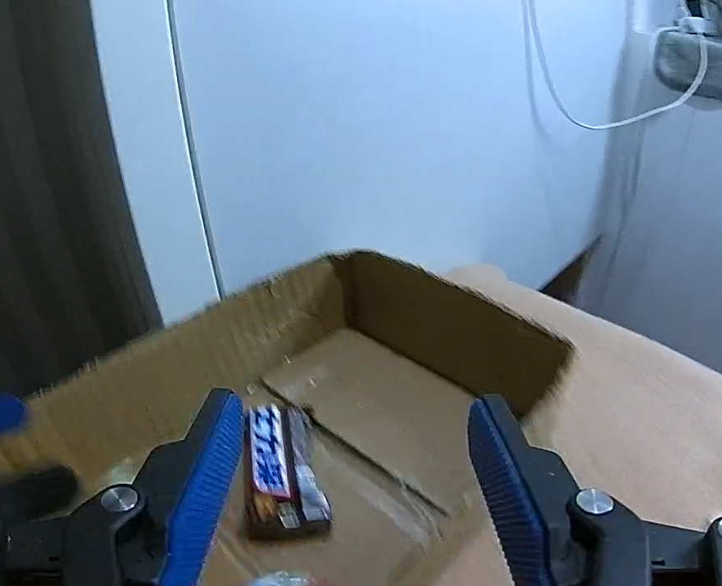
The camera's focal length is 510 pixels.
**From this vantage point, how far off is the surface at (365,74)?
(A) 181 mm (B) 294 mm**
B

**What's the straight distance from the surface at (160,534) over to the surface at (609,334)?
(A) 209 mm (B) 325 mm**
B

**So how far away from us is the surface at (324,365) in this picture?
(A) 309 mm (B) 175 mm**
A

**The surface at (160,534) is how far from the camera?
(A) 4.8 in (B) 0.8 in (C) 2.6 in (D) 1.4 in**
C

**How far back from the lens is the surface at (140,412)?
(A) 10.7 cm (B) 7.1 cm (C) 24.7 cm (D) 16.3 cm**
C

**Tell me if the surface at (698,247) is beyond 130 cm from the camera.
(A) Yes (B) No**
B

